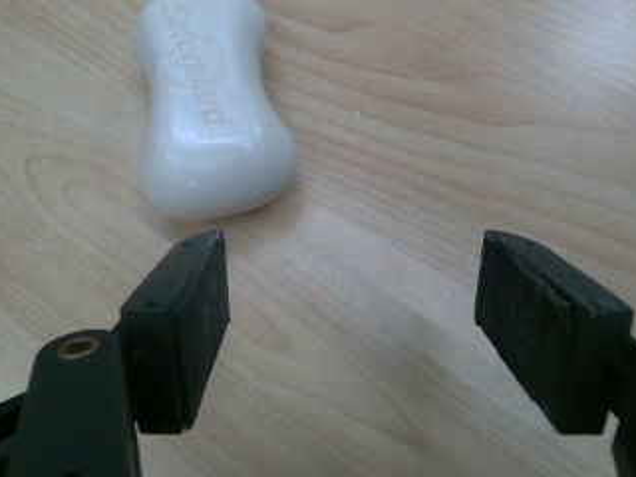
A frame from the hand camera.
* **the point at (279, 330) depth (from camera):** 139 millimetres
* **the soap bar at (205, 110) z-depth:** 136 millimetres
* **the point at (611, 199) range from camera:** 149 millimetres
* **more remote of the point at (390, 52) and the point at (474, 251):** the point at (390, 52)
